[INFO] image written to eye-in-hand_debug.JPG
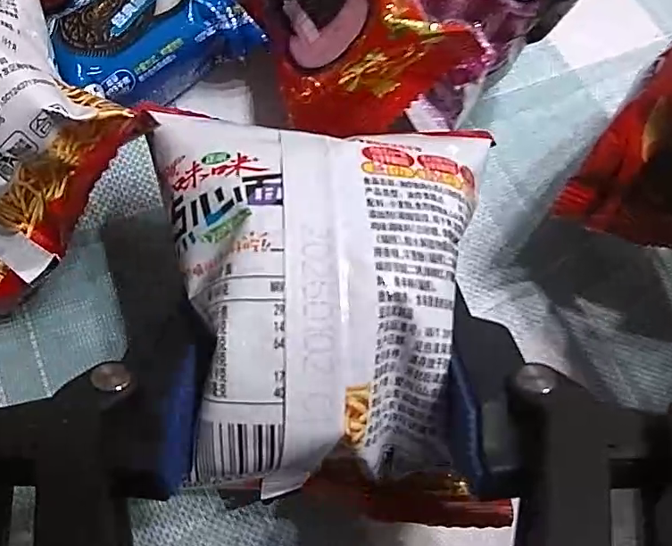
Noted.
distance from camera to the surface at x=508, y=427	3.0 inches.
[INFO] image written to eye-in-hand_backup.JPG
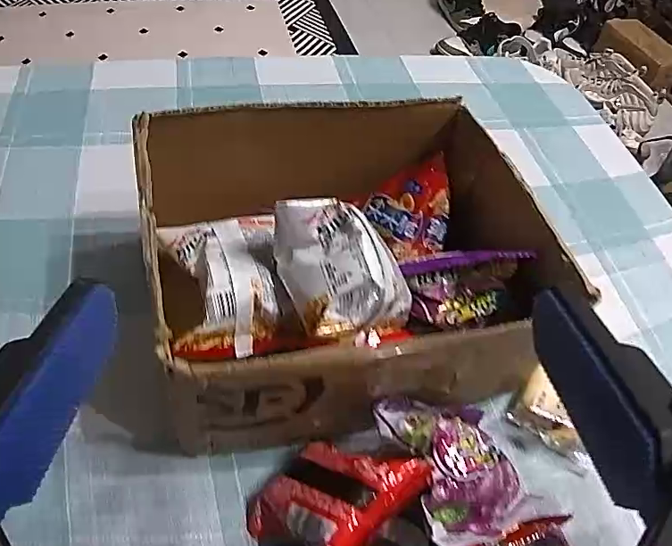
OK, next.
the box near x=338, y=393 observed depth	10.7 inches.
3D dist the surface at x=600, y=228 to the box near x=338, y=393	14.3 inches.
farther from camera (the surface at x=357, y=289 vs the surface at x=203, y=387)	The surface at x=357, y=289.
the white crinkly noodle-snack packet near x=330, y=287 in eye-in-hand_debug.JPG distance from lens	3.4 inches.
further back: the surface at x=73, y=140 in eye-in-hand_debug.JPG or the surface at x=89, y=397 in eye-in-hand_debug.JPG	The surface at x=73, y=140 in eye-in-hand_debug.JPG.
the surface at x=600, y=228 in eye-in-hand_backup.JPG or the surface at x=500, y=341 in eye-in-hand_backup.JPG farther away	The surface at x=600, y=228 in eye-in-hand_backup.JPG.
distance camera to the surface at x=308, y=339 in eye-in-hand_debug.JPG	3.4 inches.
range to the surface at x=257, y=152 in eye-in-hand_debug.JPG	3.6 inches.
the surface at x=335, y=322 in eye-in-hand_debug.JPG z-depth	3.4 inches.
